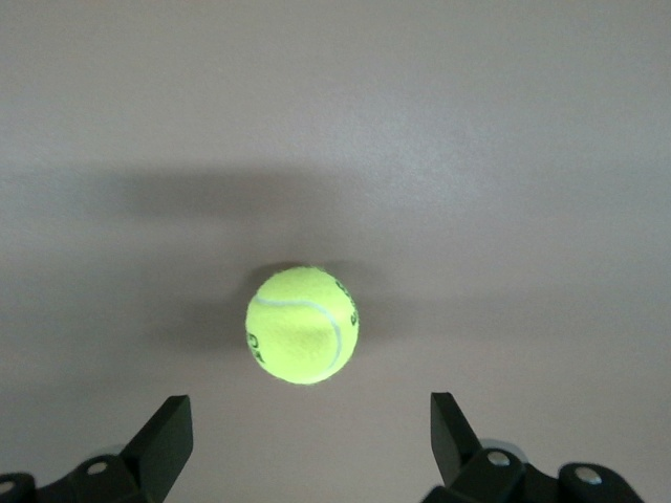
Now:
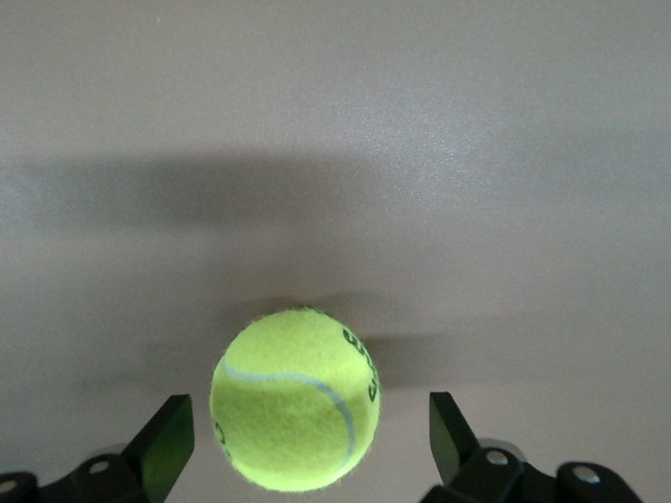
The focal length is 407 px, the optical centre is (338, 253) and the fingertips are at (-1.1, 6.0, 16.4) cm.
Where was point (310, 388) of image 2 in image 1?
[314, 310]
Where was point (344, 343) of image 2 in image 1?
[336, 287]
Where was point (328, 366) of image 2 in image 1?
[326, 298]
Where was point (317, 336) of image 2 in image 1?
[319, 281]
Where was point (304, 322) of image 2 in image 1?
[311, 273]
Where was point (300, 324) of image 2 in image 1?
[308, 274]
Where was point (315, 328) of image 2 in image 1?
[318, 276]
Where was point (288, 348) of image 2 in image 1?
[301, 286]
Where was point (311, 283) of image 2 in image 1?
[313, 253]
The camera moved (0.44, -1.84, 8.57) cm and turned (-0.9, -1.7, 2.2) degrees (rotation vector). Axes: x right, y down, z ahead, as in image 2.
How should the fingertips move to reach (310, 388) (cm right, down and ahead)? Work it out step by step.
Same point in image 1: (314, 310)
Lens distortion: small
With the camera's turn undone = (314, 310) rotated by (0.9, 1.7, -2.2) degrees = (328, 304)
Shift in y = 304 - 388 = -84 px
Pixels from centre = 304 - 253 = 51 px
Depth = (focal length × move down - pixels from centre × move ahead) / shift = (407 × (-1.84) - 51 × 8.57) / (-84) = (-748.88 - 437.07) / (-84) = -1185.95 / (-84) = 14.1 cm
Right of the camera = (x - centre x) × depth / focal length = (310 - 338) × 14.1 / 407 = -1.0 cm
Down from the camera = (y - centre y) × depth / focal length = (388 - 253) × 14.1 / 407 = 4.7 cm
Offset = (right, down, depth) - fingertips = (-1.0, 4.7, 14.1) - (-1.1, 6.0, 16.4) = (0.1, -1.3, -2.3) cm
Between the fingers? maybe
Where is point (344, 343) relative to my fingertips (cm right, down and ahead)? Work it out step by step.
Same point in image 1: (336, 287)
Lens distortion: small
With the camera's turn undone = (336, 287) rotated by (0.9, 1.7, -2.2) degrees = (349, 280)
Shift in y = 280 - 343 = -63 px
Pixels from centre = 280 - 253 = 27 px
Depth = (focal length × move down - pixels from centre × move ahead) / shift = (407 × (-1.84) - 27 × 8.57) / (-63) = (-748.88 - 231.39) / (-63) = -980.27 / (-63) = 15.6 cm
Right of the camera = (x - centre x) × depth / focal length = (344 - 338) × 15.6 / 407 = 0.2 cm
Down from the camera = (y - centre y) × depth / focal length = (343 - 253) × 15.6 / 407 = 3.4 cm
Offset = (right, down, depth) - fingertips = (0.2, 3.4, 15.6) - (-1.1, 6.0, 16.4) = (1.3, -2.6, -0.8) cm
Between the fingers? no
